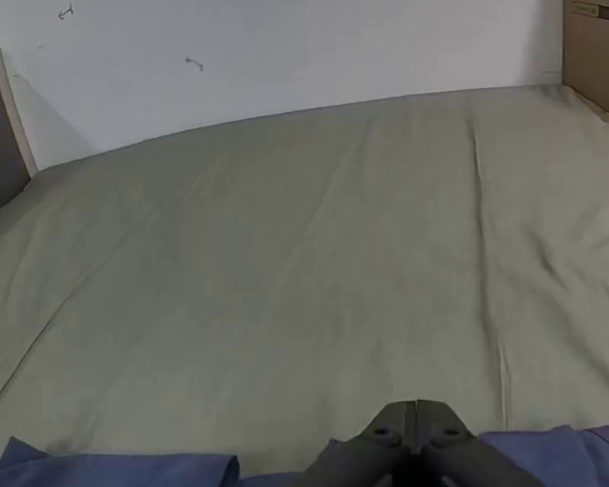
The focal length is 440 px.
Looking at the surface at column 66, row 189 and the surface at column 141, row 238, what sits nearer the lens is the surface at column 141, row 238.
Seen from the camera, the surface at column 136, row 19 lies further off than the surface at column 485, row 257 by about 56.0 cm.
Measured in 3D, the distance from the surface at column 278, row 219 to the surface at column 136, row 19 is 76.7 cm.
